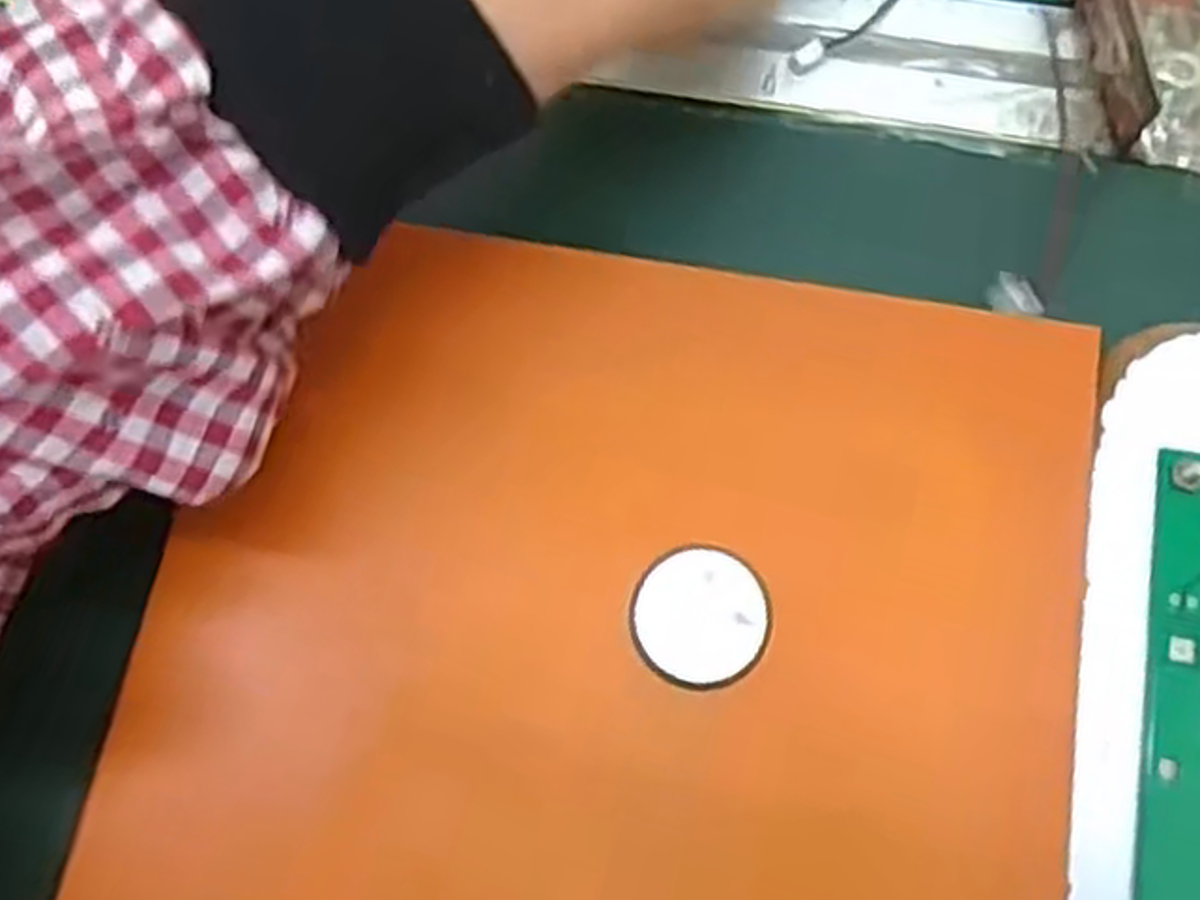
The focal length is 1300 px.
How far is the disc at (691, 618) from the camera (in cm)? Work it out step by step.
Opposite edges: (699, 545), (699, 691)
Physical size ≈ 3.1 cm
Size in pixels = 691 - 545 = 146 px
Distance = focal length × physical size / size in pixels = 1300 × 3.1 / 146 = 27.6 cm
